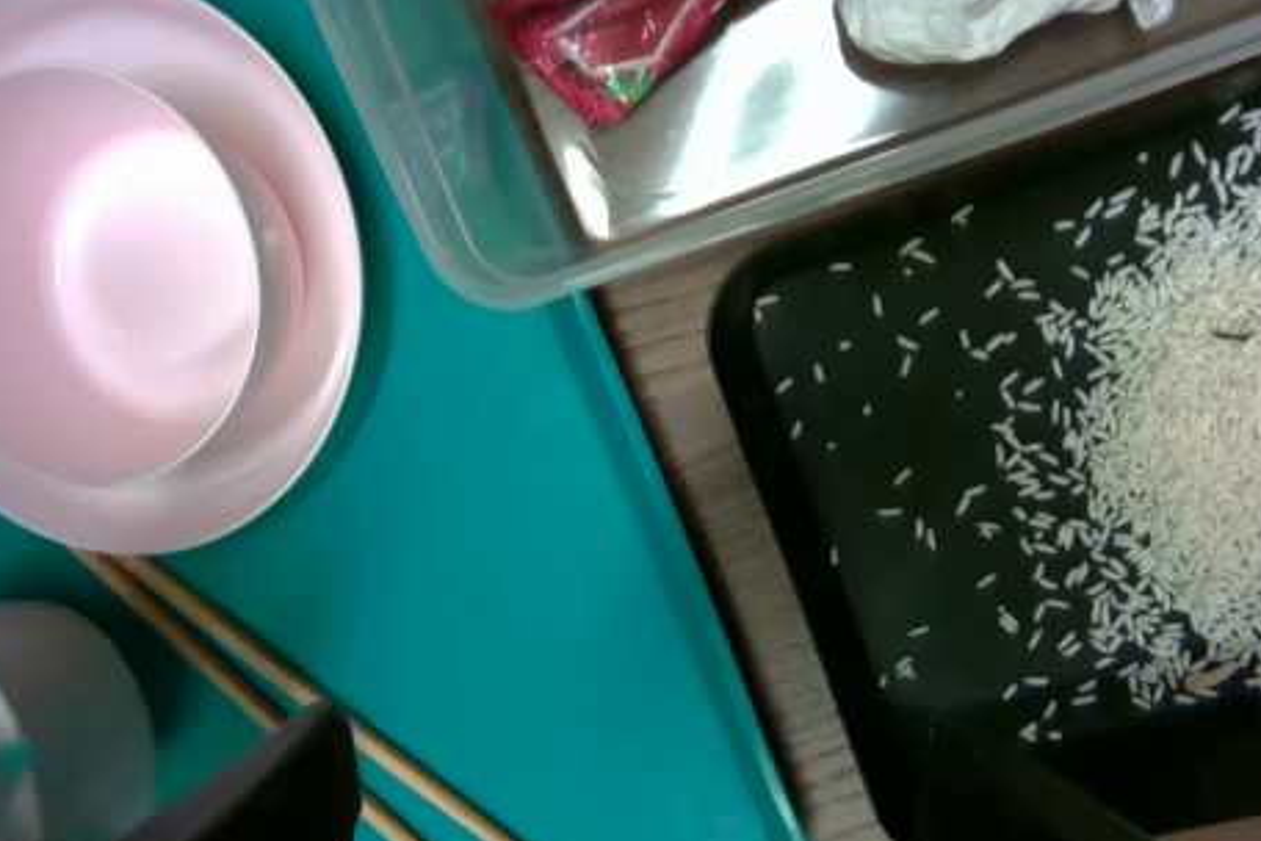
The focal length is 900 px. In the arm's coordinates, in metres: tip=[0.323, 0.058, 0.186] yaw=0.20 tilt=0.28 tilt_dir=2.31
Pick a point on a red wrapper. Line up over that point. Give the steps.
Red wrapper: pixel (601, 29)
Going straight down, the gripper lands at: (726, 426)
Gap right in the picture: about -0.037 m
Gap up in the picture: about 0.115 m
Picture right, in the arm's axes = (cos(yaw), sin(yaw)) = (cos(0.20), sin(0.20)) = (0.980, 0.199)
Picture up, in the arm's axes = (-sin(yaw), cos(yaw)) = (-0.199, 0.980)
Move = gap right * picture right + gap up * picture up = -0.037 * (0.980, 0.199) + 0.115 * (-0.199, 0.980) = (-0.059, 0.105) m
Goal = tip + move = (0.323, 0.058) + (-0.059, 0.105) = (0.264, 0.163) m
Length of the move = sqrt((-0.059)^2 + 0.105^2) = 0.120 m
Lined up already (within 0.02 m)? 0.120 >= 0.02, so no
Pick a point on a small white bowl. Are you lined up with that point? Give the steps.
Small white bowl: pixel (73, 236)
Going straight down, the gripper lands at: (726, 426)
Gap right in the picture: about -0.221 m
Gap up in the picture: about 0.057 m
Picture right, in the arm's axes = (cos(yaw), sin(yaw)) = (cos(0.20), sin(0.20)) = (0.980, 0.199)
Picture up, in the arm's axes = (-sin(yaw), cos(yaw)) = (-0.199, 0.980)
Move = gap right * picture right + gap up * picture up = -0.221 * (0.980, 0.199) + 0.057 * (-0.199, 0.980) = (-0.228, 0.012) m
Goal = tip + move = (0.323, 0.058) + (-0.228, 0.012) = (0.095, 0.070) m
Length of the move = sqrt((-0.228)^2 + 0.012^2) = 0.228 m
Lined up (within 0.02 m)? 0.228 >= 0.02, so no
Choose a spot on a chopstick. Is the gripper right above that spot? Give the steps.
Chopstick: pixel (147, 568)
Going straight down, the gripper lands at: (726, 426)
Gap right in the picture: about -0.205 m
Gap up in the picture: about -0.059 m
Picture right, in the arm's axes = (cos(yaw), sin(yaw)) = (cos(0.20), sin(0.20)) = (0.980, 0.199)
Picture up, in the arm's axes = (-sin(yaw), cos(yaw)) = (-0.199, 0.980)
Move = gap right * picture right + gap up * picture up = -0.205 * (0.980, 0.199) + (-0.059) * (-0.199, 0.980) = (-0.189, -0.099) m
Goal = tip + move = (0.323, 0.058) + (-0.189, -0.099) = (0.134, -0.041) m
Length of the move = sqrt((-0.189)^2 + (-0.099)^2) = 0.213 m
Lined up (within 0.02 m)? 0.213 >= 0.02, so no
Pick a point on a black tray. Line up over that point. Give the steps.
Black tray: pixel (1259, 751)
Going straight down, the gripper lands at: (726, 426)
Gap right in the picture: about 0.157 m
Gap up in the picture: about -0.087 m
Picture right, in the arm's axes = (cos(yaw), sin(yaw)) = (cos(0.20), sin(0.20)) = (0.980, 0.199)
Picture up, in the arm's axes = (-sin(yaw), cos(yaw)) = (-0.199, 0.980)
Move = gap right * picture right + gap up * picture up = 0.157 * (0.980, 0.199) + (-0.087) * (-0.199, 0.980) = (0.171, -0.054) m
Goal = tip + move = (0.323, 0.058) + (0.171, -0.054) = (0.494, 0.004) m
Length of the move = sqrt(0.171^2 + (-0.054)^2) = 0.179 m
Lined up already (within 0.02 m)? 0.179 >= 0.02, so no
